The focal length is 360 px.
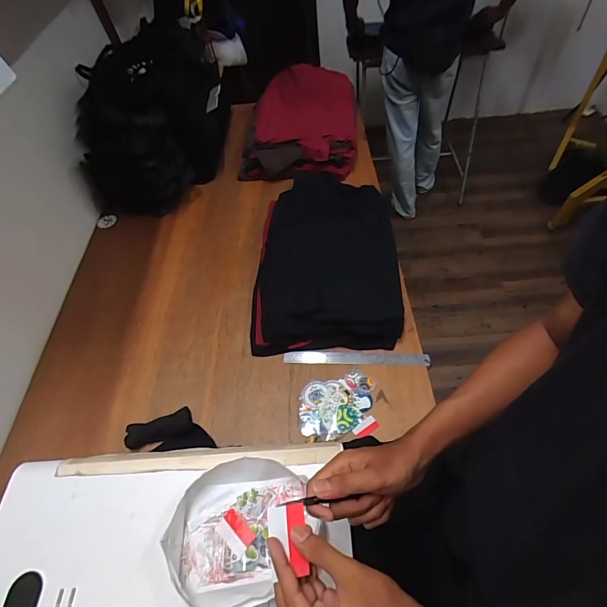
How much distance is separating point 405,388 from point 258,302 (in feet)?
1.285

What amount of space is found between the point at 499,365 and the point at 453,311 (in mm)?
1444

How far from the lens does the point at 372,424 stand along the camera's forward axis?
724mm

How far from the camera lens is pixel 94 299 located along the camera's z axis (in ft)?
3.305

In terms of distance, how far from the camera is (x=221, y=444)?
0.727 metres

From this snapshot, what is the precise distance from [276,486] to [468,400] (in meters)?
0.299

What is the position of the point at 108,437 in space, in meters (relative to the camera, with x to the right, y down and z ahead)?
(-0.401, 0.279, 0.771)

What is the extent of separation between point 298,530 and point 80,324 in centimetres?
88.1

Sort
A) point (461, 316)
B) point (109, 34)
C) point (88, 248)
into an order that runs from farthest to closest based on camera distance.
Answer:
point (461, 316) → point (109, 34) → point (88, 248)

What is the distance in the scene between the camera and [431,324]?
173.4 cm

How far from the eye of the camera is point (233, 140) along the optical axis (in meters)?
1.252

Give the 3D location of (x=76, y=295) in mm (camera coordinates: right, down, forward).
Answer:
(-624, -20, 1039)

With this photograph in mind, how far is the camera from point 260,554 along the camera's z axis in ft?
1.533

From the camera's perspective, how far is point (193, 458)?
0.558m

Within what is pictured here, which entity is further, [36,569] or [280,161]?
[280,161]

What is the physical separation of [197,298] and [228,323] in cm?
12.0

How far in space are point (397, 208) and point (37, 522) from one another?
206.9 centimetres

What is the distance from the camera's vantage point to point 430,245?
2019 millimetres

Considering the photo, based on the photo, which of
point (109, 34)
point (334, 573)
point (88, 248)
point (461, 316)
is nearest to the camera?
point (334, 573)

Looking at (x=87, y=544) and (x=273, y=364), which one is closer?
(x=87, y=544)

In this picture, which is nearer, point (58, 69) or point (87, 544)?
point (87, 544)

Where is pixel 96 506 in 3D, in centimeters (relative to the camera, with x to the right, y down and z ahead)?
(-29.2, 29.0, 52.9)

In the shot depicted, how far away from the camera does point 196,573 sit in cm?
46.5
